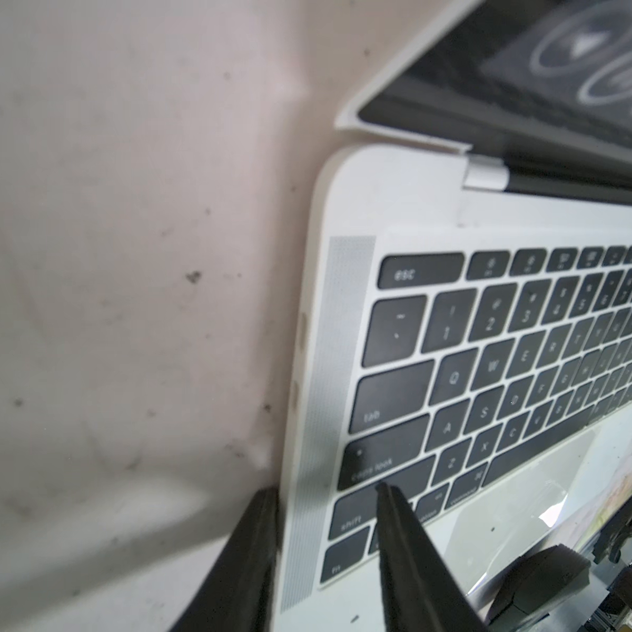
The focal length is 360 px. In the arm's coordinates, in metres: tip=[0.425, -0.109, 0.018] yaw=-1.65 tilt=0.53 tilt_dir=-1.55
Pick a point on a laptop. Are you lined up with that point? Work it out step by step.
Laptop: at (524, 238)
Spot straight below the gripper: (327, 508)
Gap right in the picture ≈ 0.055 m
Gap up in the picture ≈ 0.063 m
Picture right, in the arm's axes = (cos(yaw), sin(yaw)) = (cos(-1.65), sin(-1.65)) = (-0.079, -0.997)
Picture up, in the arm's axes = (-sin(yaw), cos(yaw)) = (0.997, -0.079)
Move = gap right × picture right + gap up × picture up = 0.055 × (-0.079, -0.997) + 0.063 × (0.997, -0.079) = (0.058, -0.060) m
Goal = tip + move = (0.425, -0.109) + (0.058, -0.060) = (0.483, -0.169) m
Length of the move = √(0.058² + (-0.060)²) = 0.083 m
Lined up (within 0.02 m)? 0.083 ≥ 0.02, so no
